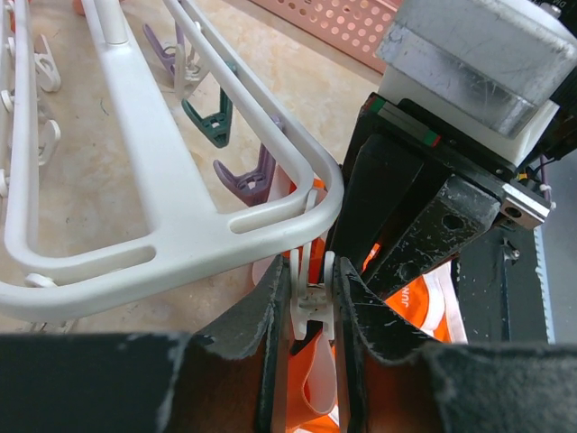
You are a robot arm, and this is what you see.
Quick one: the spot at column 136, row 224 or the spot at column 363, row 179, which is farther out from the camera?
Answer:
the spot at column 136, row 224
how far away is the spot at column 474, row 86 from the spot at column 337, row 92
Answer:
39.0 centimetres
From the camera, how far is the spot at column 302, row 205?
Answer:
15.2 centimetres
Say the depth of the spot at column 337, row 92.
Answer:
46.0 centimetres
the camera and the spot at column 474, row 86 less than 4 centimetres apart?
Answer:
no
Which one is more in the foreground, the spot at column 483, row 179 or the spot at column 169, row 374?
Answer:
the spot at column 169, row 374
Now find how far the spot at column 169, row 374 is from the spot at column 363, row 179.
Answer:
11.9 centimetres
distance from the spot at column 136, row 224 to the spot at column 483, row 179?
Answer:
24.8 centimetres
